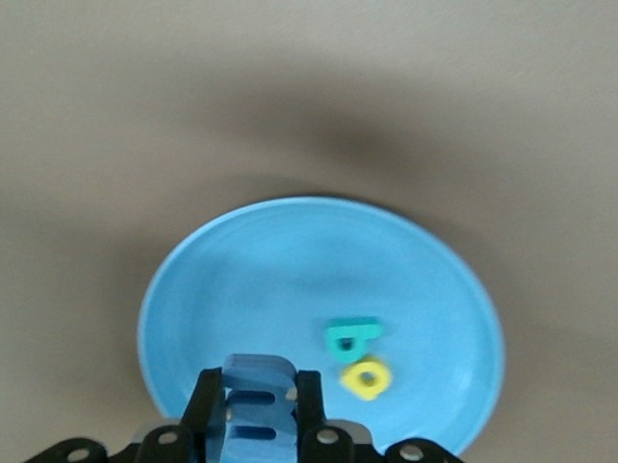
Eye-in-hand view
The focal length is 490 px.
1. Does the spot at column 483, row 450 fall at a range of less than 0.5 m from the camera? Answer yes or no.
Yes.
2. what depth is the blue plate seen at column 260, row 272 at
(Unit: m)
Approximately 0.272 m.
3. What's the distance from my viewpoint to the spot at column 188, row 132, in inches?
Approximately 9.9 in.
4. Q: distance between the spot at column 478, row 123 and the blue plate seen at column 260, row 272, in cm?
Approximately 13.7 cm.
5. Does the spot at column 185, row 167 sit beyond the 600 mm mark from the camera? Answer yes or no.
No.
